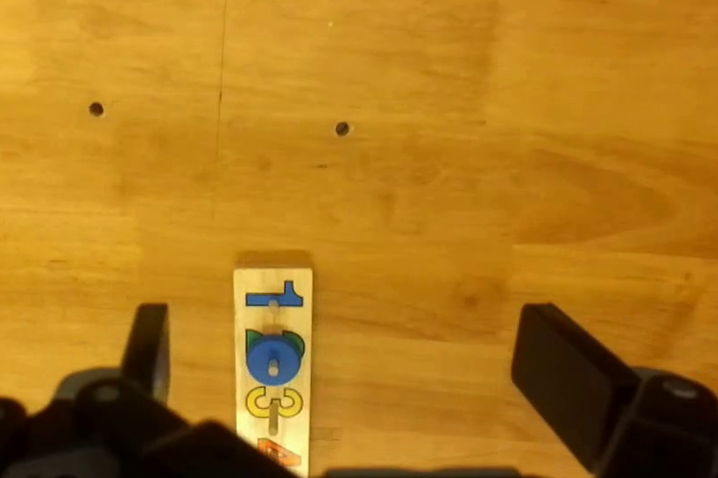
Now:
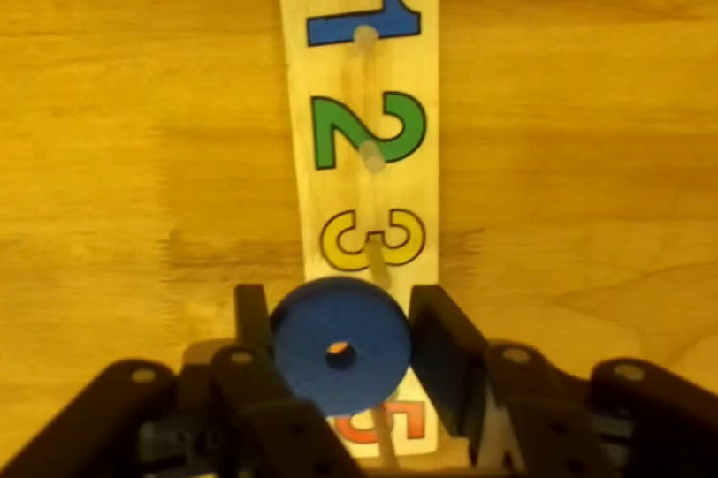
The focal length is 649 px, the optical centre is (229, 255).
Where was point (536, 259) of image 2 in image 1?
[370, 446]
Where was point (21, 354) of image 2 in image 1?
hidden
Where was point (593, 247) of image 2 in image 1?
[400, 443]
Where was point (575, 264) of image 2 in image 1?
[391, 451]
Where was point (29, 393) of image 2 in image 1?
hidden
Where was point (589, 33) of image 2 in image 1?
[394, 341]
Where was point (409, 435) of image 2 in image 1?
out of view
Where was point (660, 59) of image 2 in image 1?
[429, 357]
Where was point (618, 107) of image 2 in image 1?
[410, 376]
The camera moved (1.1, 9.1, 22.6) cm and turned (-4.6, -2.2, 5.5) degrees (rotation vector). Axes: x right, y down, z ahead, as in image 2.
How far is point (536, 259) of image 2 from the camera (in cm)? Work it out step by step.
In image 1: (370, 446)
Lens distortion: small
Corrected for the turn = (370, 446) rotated by (4.6, 2.2, -5.5) degrees = (408, 377)
Shift in x = 408 - 536 = -128 px
Pixels from centre = 408 - 229 = 179 px
Depth = (focal length * move right - pixels from centre * move ahead) / shift = (649 * 1.1 - 179 * 22.6) / (-128) = (713.9 - 4045.4) / (-128) = -3331.5 / (-128) = 26.0 cm
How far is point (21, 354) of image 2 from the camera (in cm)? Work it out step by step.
In image 1: hidden, so can't triangulate
Depth by eye: about 30.2 cm
